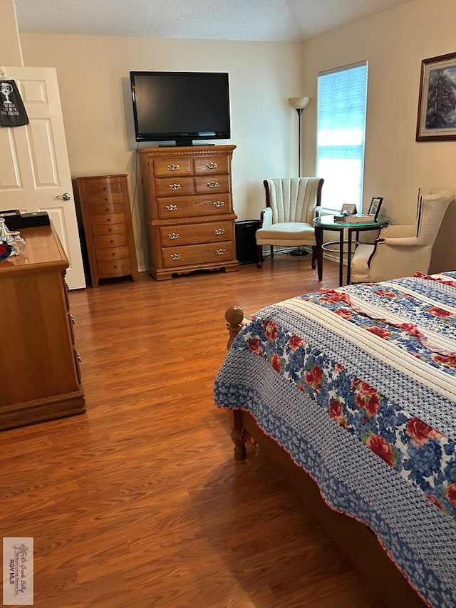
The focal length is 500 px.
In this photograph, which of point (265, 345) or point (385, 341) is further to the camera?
point (265, 345)

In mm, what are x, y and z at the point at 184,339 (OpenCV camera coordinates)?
(-323, 263, 3709)

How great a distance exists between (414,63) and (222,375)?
374 cm

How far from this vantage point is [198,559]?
70.5 inches

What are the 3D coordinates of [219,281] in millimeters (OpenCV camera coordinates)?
(-93, -230, 5242)

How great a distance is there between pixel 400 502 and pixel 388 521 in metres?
0.07

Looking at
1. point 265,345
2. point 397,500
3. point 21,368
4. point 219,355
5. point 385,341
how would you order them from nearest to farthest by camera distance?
point 397,500
point 385,341
point 265,345
point 21,368
point 219,355

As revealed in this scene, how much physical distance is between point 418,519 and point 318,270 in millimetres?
3989

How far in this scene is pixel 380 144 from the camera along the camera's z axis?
195 inches

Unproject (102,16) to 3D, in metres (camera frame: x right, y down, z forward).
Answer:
(-1.19, -2.73, 4.77)

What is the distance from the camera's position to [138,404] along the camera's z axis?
9.34 ft

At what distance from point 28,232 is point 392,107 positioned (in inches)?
136

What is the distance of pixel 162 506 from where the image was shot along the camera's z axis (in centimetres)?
205

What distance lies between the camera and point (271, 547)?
183cm

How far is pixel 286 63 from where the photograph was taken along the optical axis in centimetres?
595

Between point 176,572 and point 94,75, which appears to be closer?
point 176,572

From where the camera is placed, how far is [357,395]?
1.44 metres

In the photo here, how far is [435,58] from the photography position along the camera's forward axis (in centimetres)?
417

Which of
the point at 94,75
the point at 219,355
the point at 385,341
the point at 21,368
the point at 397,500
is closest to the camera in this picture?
the point at 397,500

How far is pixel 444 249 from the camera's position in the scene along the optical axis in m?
4.43

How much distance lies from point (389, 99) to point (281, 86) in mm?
1654

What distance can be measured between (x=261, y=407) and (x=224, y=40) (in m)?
4.91

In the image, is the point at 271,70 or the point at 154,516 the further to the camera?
the point at 271,70
